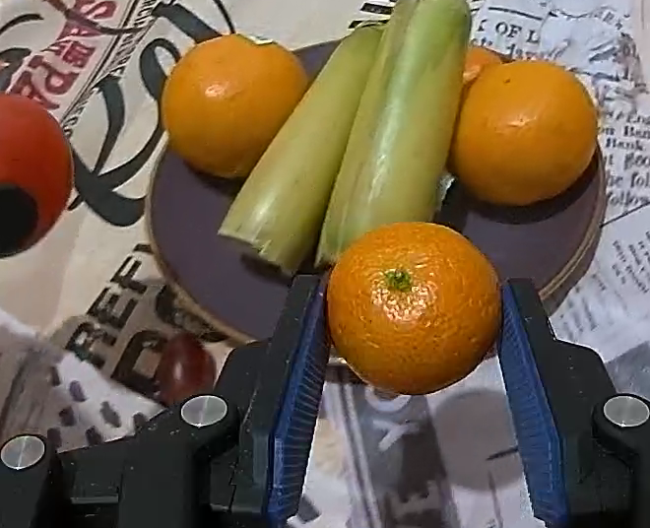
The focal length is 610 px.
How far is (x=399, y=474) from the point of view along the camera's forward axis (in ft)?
0.628

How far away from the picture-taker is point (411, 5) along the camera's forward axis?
0.687 feet

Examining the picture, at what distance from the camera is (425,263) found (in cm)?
10.7

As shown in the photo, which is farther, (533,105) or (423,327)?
(533,105)

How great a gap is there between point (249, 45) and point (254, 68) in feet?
0.047

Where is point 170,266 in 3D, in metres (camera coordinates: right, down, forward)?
(-0.060, 0.002, 0.233)

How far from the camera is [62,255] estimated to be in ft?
0.925

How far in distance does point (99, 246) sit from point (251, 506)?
0.764 ft

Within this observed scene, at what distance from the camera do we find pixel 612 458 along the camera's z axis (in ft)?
0.233

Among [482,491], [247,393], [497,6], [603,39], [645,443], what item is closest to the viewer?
[645,443]

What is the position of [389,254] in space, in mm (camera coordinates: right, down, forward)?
(12, -2, 110)

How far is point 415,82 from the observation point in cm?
20.5

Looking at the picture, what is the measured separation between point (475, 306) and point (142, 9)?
38.6 cm

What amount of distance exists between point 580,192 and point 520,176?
0.031 meters

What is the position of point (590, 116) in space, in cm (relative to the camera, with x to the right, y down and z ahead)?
(10.0, -5.4, 21.0)

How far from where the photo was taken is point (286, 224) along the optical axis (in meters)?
0.217

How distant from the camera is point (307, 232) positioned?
0.221m

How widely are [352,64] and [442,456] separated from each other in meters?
0.152

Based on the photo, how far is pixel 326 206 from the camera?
224mm

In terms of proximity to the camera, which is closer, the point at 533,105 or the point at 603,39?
the point at 533,105

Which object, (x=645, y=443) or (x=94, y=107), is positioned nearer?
(x=645, y=443)

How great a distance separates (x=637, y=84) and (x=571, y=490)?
25.5cm

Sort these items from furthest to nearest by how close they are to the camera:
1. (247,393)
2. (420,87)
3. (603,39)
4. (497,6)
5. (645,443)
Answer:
(497,6)
(603,39)
(420,87)
(247,393)
(645,443)
